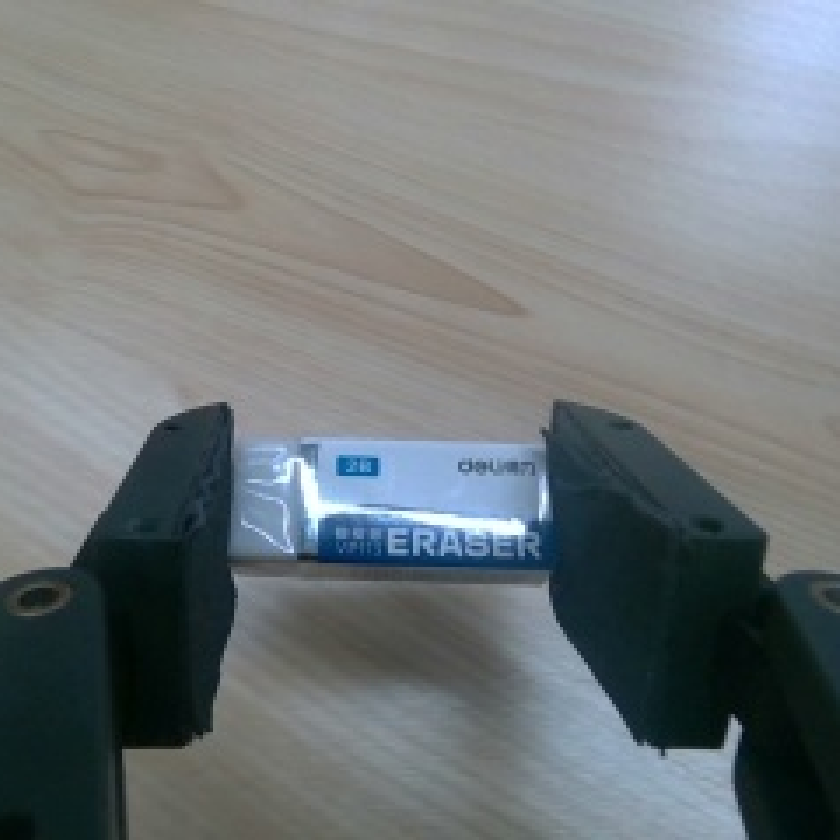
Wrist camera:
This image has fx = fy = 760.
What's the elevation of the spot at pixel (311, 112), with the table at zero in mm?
0 millimeters

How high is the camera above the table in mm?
137 millimeters

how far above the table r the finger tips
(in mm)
35 millimeters

